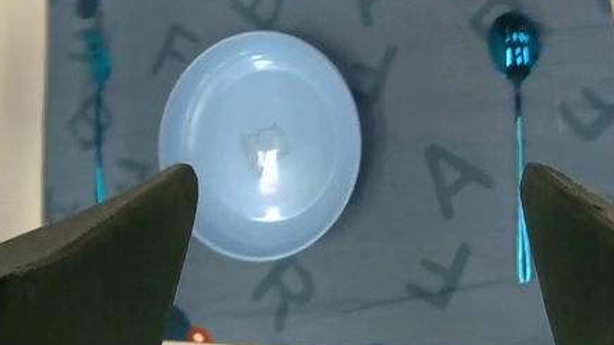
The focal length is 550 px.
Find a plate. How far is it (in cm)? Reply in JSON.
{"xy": [261, 115], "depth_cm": 50.1}
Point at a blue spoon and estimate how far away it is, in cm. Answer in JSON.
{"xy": [515, 48], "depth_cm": 41.3}
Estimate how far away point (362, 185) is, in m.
0.465
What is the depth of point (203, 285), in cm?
50.4
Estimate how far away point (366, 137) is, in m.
0.468
